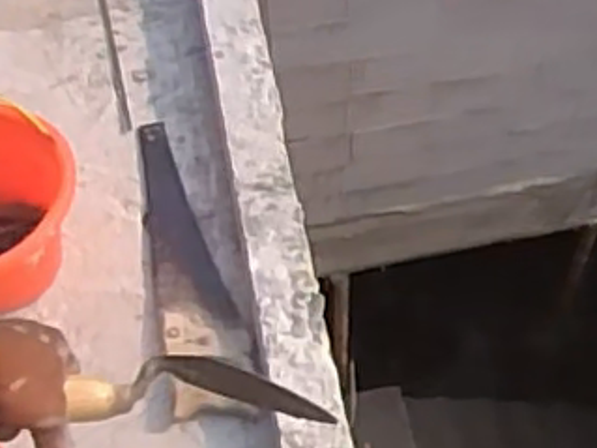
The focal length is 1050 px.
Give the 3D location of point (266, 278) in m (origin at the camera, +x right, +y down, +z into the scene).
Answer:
(-0.043, 0.074, 1.438)

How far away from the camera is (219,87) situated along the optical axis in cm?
163.6

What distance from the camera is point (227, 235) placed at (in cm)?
158.6

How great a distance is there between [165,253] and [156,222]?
0.194ft

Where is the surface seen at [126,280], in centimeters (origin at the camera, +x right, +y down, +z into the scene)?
(-24.7, 8.1, 153.4)

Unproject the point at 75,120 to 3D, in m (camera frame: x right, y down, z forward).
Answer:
(-0.351, -0.163, 1.687)

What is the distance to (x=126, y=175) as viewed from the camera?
64.29 inches

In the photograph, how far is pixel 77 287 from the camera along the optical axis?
1522 mm

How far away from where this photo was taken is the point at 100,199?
1.609 m

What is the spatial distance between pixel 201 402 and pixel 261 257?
21.3 cm

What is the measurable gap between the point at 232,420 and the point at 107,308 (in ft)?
0.832

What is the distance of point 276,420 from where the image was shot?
137.6 cm

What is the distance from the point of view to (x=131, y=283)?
1532 millimetres

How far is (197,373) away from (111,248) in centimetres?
83.7

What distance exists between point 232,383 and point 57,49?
1.145 m

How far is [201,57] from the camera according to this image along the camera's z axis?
173.8cm

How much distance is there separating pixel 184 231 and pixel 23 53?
1.480ft

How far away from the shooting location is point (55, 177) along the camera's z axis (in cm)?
146.1
